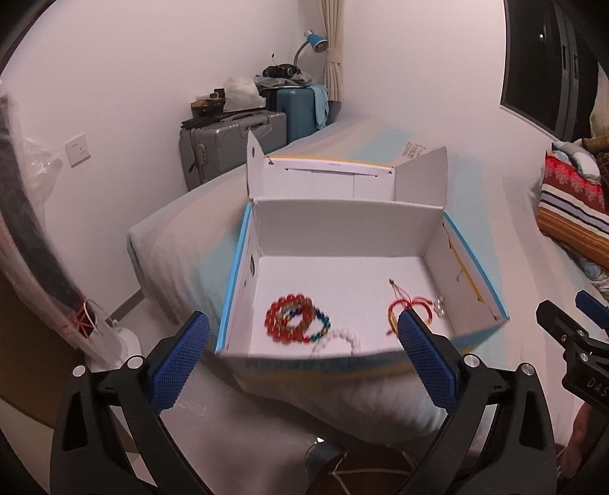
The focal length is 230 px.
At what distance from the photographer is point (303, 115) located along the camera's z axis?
1.048m

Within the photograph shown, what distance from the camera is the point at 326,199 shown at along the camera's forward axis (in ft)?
1.133

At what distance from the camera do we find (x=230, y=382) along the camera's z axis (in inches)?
28.30

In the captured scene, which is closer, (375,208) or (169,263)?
(375,208)

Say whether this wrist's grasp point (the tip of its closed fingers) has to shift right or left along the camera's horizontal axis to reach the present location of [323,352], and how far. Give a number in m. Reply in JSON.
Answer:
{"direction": "right", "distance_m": 0.028}

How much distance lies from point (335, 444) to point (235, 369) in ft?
2.043

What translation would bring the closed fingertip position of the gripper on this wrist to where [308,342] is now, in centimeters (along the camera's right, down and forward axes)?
(0.7, 9.1, 17.2)

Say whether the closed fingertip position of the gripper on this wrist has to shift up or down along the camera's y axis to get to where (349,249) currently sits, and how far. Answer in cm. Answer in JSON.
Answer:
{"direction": "up", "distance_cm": 3.7}

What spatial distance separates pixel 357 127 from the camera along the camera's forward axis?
1142 millimetres

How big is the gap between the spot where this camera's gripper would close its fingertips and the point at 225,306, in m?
0.113

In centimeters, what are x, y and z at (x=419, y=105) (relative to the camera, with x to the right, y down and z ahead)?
(66.1, -82.1, 102.0)

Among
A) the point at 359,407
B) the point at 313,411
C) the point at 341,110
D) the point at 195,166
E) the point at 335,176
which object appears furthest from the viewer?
the point at 341,110

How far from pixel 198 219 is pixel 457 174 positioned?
106.8 cm

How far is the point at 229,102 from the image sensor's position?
0.783 m

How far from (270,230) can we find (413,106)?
1.240m

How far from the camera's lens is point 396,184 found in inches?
22.07

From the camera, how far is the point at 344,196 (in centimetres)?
56.7

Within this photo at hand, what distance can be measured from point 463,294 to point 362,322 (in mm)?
168

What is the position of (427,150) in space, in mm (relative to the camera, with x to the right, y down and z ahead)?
(648, -518, 1014)

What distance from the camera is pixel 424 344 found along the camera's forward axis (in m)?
0.079

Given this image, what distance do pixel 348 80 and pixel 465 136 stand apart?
0.770 meters

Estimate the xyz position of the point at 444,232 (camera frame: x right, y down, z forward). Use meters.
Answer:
(0.247, -0.032, 0.355)

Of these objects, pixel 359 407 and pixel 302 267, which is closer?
pixel 359 407

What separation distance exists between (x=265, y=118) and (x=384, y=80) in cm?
77.5

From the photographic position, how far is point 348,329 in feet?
1.048

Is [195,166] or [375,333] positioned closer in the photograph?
[375,333]

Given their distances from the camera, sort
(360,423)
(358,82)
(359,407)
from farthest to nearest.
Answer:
(358,82) > (360,423) > (359,407)
